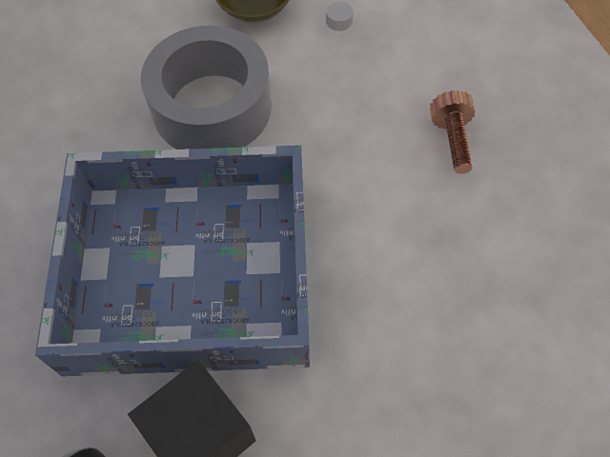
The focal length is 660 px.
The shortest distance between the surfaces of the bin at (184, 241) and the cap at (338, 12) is 18.0 centimeters.
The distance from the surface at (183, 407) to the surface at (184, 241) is 15.7 centimeters.
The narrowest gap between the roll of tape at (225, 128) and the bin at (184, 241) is 2.9 centimeters.
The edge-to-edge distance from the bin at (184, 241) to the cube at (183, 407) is 0.8 centimeters.
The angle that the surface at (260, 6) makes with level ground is 0 deg.
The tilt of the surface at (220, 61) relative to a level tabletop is 90 deg.
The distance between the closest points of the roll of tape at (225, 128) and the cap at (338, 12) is 9.4 centimeters.
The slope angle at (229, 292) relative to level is 0 deg.
